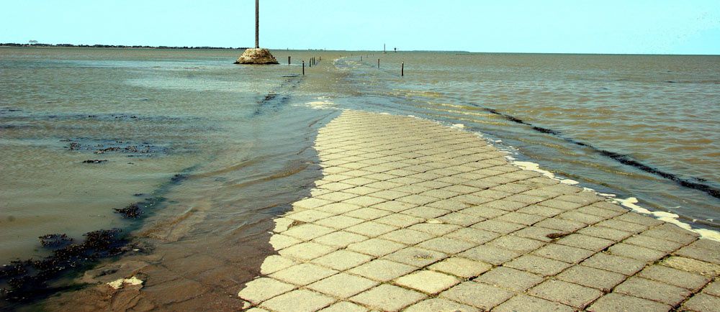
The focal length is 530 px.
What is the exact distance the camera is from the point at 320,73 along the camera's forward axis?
4153cm

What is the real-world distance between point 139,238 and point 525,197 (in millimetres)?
4048

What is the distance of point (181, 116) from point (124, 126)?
214 cm

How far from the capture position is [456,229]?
15.8 ft

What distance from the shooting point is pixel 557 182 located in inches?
269

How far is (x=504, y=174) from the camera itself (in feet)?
23.7

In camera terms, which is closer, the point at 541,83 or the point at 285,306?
the point at 285,306

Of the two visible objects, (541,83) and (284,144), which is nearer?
(284,144)

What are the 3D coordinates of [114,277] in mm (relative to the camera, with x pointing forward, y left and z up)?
(3785, 1753, -865)

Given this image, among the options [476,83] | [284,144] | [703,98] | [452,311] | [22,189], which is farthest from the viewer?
[476,83]

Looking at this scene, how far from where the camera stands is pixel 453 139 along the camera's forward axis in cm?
1015

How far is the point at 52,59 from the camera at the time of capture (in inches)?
2827

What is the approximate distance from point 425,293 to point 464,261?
26.8 inches

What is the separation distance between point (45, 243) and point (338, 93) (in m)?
17.8

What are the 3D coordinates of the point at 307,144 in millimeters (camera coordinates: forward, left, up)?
(9391, 923, 197)

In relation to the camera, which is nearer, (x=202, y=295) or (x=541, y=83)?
(x=202, y=295)

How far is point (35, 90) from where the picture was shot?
66.1 ft

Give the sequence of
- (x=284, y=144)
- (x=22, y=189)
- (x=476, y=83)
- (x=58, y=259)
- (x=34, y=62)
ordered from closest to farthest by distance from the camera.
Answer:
(x=58, y=259)
(x=22, y=189)
(x=284, y=144)
(x=476, y=83)
(x=34, y=62)

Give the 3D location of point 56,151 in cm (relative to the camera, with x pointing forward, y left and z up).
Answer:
(848, 485, 7)

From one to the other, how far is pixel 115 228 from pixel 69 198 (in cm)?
140

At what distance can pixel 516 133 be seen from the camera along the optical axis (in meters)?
11.5

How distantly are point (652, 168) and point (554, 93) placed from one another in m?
15.7

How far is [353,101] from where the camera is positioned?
18.3 meters
